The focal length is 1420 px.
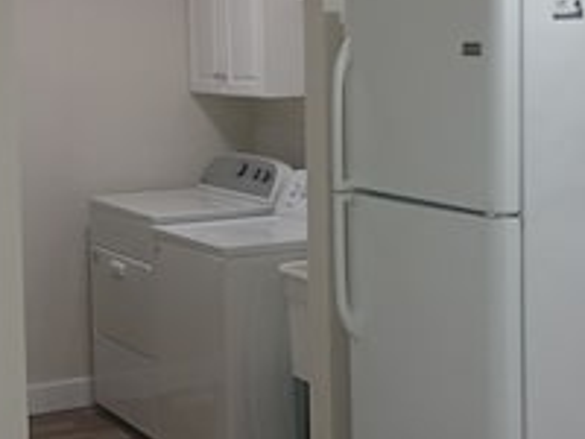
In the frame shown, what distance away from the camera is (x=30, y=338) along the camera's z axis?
589 cm

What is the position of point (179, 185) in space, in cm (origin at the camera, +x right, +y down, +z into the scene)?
(-48, -14, 610)

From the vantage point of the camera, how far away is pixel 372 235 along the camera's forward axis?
3.72 meters

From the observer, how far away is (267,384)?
4.79 m

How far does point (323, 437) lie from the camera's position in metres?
4.17

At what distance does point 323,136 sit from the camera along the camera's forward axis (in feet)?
13.2

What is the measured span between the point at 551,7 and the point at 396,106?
0.54m

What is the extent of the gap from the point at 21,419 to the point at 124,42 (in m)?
2.57

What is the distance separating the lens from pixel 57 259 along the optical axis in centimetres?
588

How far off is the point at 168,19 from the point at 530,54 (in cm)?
303

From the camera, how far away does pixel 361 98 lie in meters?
3.70

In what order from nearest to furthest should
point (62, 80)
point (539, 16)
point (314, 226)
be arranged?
point (539, 16)
point (314, 226)
point (62, 80)

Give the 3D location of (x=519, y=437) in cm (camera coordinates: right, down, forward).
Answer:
(52, 50, 330)

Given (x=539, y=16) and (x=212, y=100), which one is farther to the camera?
(x=212, y=100)

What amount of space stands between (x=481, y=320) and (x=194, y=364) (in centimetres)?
185

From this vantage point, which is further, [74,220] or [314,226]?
[74,220]

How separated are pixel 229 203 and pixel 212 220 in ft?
1.01

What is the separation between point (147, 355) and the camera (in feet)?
17.6

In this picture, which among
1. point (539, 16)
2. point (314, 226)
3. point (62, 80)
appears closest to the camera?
point (539, 16)

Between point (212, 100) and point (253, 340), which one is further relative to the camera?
point (212, 100)

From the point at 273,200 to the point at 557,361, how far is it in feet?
7.43

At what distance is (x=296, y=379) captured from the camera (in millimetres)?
4792

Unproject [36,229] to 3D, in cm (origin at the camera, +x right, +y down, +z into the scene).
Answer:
(-105, 4, 584)
